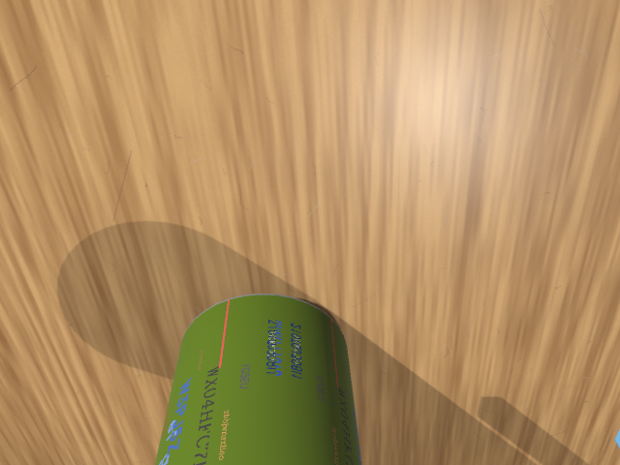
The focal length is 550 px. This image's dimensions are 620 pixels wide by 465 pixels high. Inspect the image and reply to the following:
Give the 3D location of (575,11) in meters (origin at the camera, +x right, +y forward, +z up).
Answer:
(0.083, 0.170, 0.069)

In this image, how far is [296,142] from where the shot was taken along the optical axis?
0.627ft

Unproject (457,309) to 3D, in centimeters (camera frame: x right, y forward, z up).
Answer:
(6.4, 23.8, -3.3)

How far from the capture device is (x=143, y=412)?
0.881 ft

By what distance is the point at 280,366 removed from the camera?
0.631 ft

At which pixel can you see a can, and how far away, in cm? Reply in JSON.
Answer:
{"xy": [262, 387], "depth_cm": 18.3}

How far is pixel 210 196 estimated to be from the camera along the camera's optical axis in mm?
202

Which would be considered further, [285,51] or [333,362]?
[333,362]

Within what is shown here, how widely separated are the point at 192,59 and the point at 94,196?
2.54 inches

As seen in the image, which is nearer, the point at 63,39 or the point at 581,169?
the point at 63,39

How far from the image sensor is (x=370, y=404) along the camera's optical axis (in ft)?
0.89

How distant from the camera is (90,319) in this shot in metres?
0.23

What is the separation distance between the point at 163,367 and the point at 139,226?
0.08m

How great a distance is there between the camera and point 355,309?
236 millimetres

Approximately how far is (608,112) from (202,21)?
0.14 m

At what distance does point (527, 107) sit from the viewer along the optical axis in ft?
0.61

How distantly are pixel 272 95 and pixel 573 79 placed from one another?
100 mm

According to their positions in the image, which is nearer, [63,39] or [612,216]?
[63,39]
